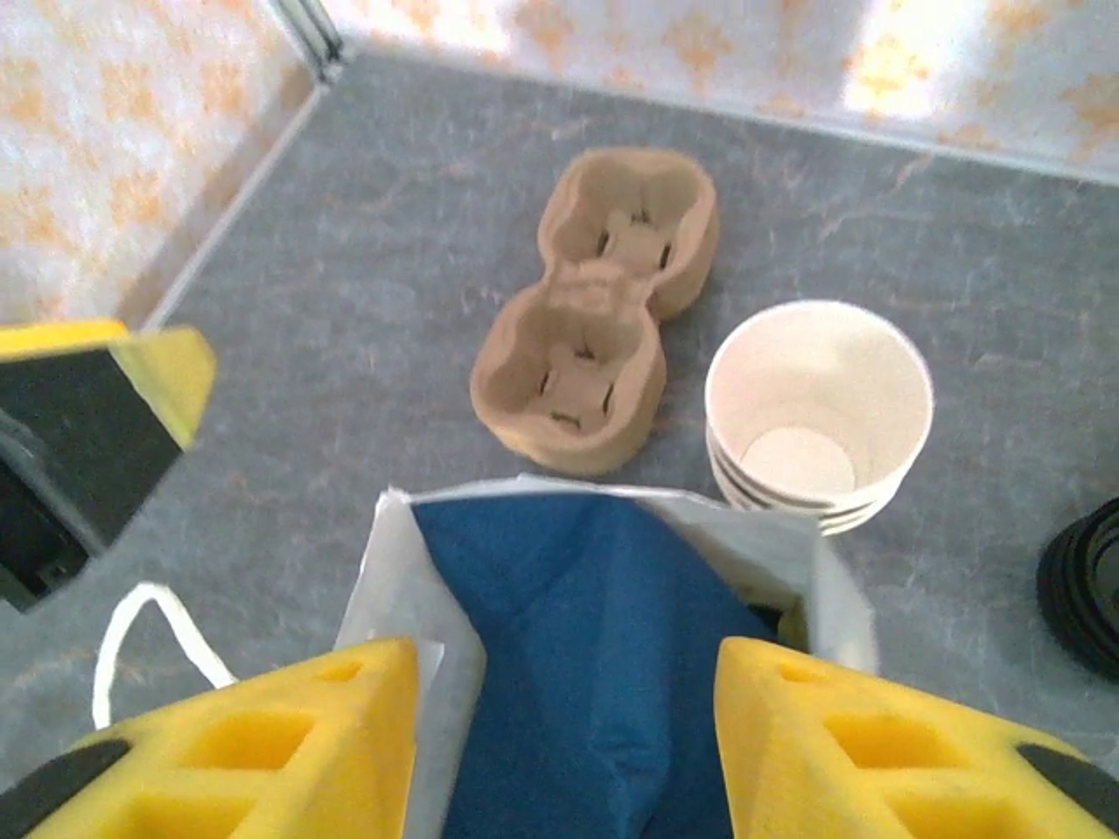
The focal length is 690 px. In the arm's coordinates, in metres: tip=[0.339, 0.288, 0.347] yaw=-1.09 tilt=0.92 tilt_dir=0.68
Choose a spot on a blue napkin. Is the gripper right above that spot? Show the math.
Blue napkin: pixel (635, 759)
Spot straight below the gripper: (663, 701)
Gap right in the image ≈ -0.008 m
Gap up in the image ≈ -0.014 m
Image right, in the arm's axes = (cos(yaw), sin(yaw)) = (cos(-1.09), sin(-1.09)) = (0.462, -0.887)
Image up, in the arm's axes = (-sin(yaw), cos(yaw)) = (0.887, 0.462)
Move = gap right · image right + gap up · image up = -0.008 · (0.462, -0.887) + (-0.014) · (0.887, 0.462) = (-0.016, 0.001) m
New position = tip + move = (0.339, 0.288) + (-0.016, 0.001) = (0.323, 0.289) m
Length of the move = √((-0.016)² + 0.001²) = 0.016 m
Lined up (within 0.02 m)? 0.016 < 0.02, so yes
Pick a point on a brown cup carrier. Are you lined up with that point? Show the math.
Brown cup carrier: pixel (569, 367)
Spot straight below the gripper: (663, 701)
Gap right in the image ≈ -0.072 m
Gap up in the image ≈ 0.210 m
Image right, in the arm's axes = (cos(yaw), sin(yaw)) = (cos(-1.09), sin(-1.09)) = (0.462, -0.887)
Image up, in the arm's axes = (-sin(yaw), cos(yaw)) = (0.887, 0.462)
Move = gap right · image right + gap up · image up = -0.072 · (0.462, -0.887) + 0.210 · (0.887, 0.462) = (0.153, 0.161) m
New position = tip + move = (0.339, 0.288) + (0.153, 0.161) = (0.492, 0.449) m
Length of the move = √(0.153² + 0.161²) = 0.222 m
Lined up (within 0.02 m)? 0.222 ≥ 0.02, so no
